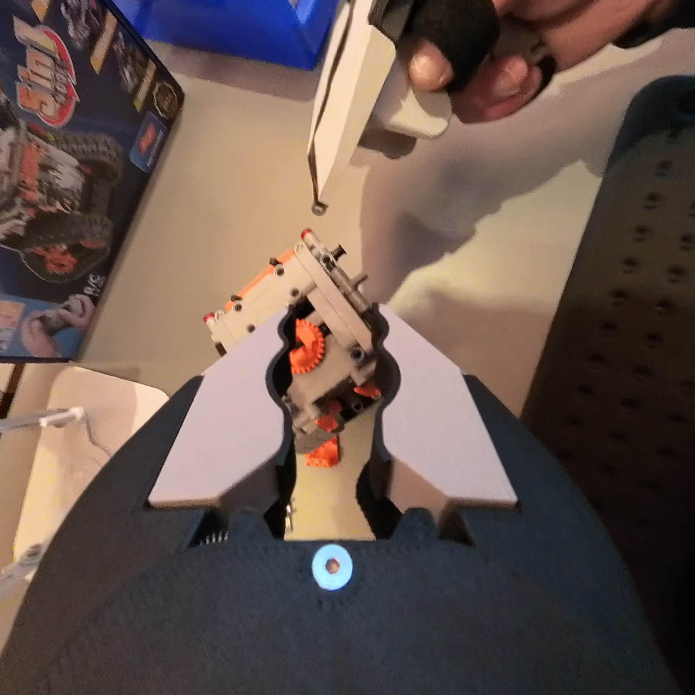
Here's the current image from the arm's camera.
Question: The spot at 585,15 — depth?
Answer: 156 millimetres

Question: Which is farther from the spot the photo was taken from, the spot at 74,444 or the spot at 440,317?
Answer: the spot at 74,444

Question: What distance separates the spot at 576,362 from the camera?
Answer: 216 millimetres

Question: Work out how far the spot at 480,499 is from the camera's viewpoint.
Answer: 64 millimetres

